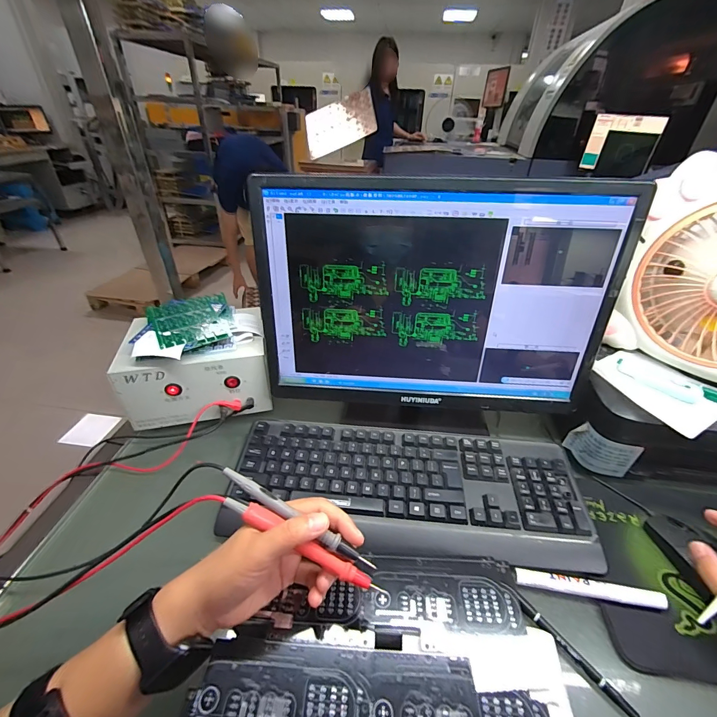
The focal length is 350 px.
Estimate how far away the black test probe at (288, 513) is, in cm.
28.0
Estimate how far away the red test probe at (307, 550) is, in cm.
27.2
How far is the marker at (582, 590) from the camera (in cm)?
36.5
